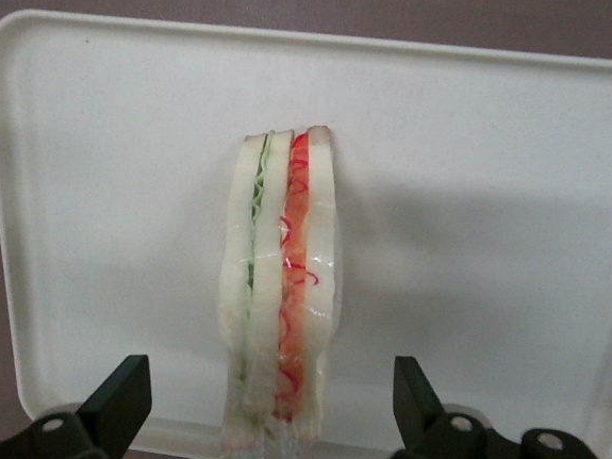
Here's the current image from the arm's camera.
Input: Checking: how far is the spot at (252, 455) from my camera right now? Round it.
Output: 17 centimetres
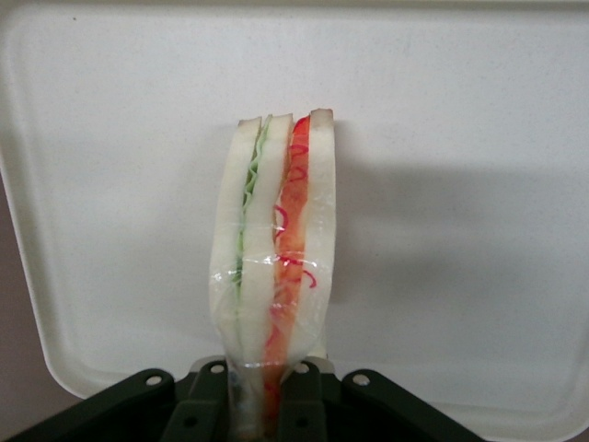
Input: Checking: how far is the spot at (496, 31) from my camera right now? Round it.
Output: 18 centimetres
